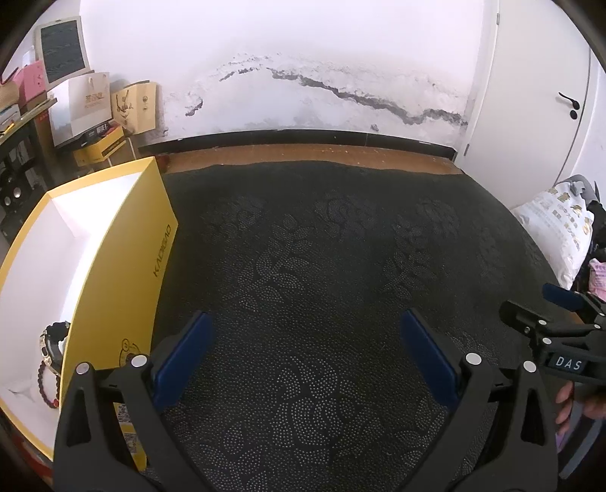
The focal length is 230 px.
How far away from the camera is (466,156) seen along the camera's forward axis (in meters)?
1.40

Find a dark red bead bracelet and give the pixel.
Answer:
(47, 384)

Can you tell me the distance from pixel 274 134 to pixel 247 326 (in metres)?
1.46

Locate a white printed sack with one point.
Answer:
(557, 227)

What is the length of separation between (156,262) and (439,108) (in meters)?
1.89

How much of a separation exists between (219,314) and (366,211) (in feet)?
0.79

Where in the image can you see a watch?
(53,339)

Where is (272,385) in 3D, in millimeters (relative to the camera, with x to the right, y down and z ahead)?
(-27, 118, 170)

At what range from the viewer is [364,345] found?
0.20m

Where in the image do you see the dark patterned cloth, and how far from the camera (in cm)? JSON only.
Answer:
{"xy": [322, 265], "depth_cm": 25.9}

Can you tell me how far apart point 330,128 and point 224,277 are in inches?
57.76

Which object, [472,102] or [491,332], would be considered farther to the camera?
[472,102]

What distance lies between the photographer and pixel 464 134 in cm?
135.0

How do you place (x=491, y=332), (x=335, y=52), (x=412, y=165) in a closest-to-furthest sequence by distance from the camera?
(x=491, y=332) → (x=335, y=52) → (x=412, y=165)

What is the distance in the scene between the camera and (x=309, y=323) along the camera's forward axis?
212 millimetres

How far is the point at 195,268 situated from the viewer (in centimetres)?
24.5

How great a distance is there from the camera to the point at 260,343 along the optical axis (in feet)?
0.64

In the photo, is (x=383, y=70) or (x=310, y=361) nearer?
(x=310, y=361)

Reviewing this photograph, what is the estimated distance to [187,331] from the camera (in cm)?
8.7

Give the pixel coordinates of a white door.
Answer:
[542,95]

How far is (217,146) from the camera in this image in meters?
1.42

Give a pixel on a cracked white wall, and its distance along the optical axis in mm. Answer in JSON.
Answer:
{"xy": [303, 87], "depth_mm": 1200}

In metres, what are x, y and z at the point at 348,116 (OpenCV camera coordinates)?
(0.299, -0.863, 1.363)
